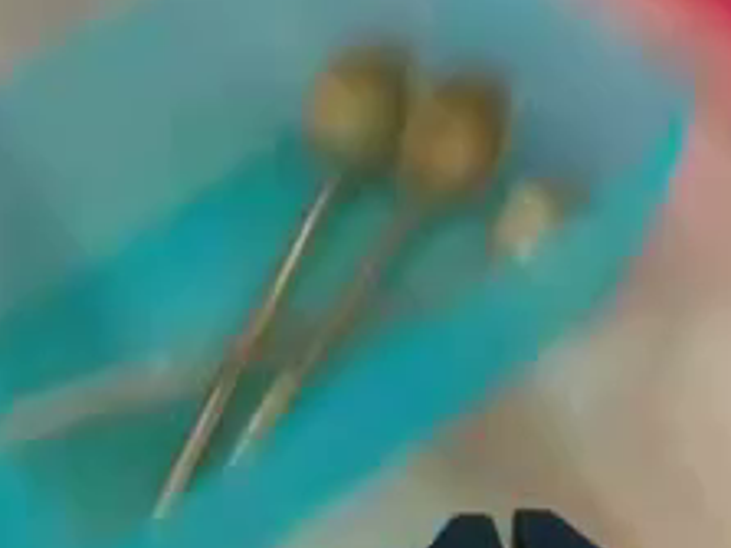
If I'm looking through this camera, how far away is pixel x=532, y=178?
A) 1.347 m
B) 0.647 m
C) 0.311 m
C)
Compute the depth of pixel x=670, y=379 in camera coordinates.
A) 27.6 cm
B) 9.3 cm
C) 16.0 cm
A)
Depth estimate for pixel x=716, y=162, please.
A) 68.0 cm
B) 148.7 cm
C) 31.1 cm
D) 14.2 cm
C)
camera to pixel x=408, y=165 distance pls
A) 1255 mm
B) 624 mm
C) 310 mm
C)
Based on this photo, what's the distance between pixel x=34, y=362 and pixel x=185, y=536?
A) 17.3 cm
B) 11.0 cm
B)
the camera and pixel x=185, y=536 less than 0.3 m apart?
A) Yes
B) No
A)
